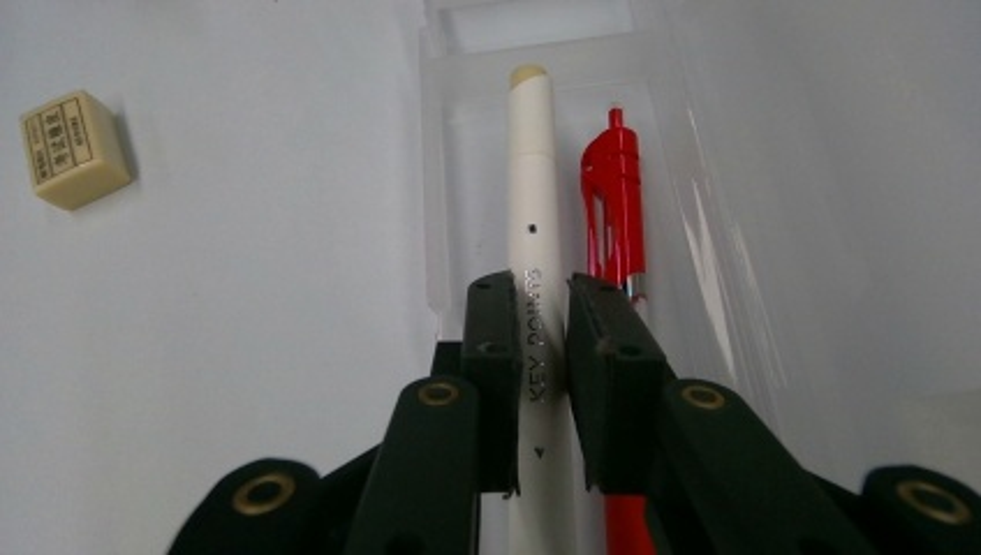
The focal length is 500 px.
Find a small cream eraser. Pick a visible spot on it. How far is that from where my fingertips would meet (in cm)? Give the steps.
Where the fingertips would meet: at (529, 306), depth: about 11.2 cm
Small cream eraser: at (72, 146), depth: about 15.5 cm
Forward = object depth - fingertip depth = 15.5 - 11.2 = 4.3 cm
Right of the fingertips: about -13.8 cm
Down from the fingertips: about -4.7 cm
Straight-line distance = sqrt(forward^2 + right^2 + down^2) = sqrt(4.3^2 + (-13.8)^2 + (-4.7)^2) = 15.2 cm
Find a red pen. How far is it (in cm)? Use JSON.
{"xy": [611, 193], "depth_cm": 13.4}
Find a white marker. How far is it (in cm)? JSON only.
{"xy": [533, 197], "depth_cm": 9.7}
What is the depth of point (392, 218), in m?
0.151
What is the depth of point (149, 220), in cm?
15.9
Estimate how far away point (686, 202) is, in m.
0.143
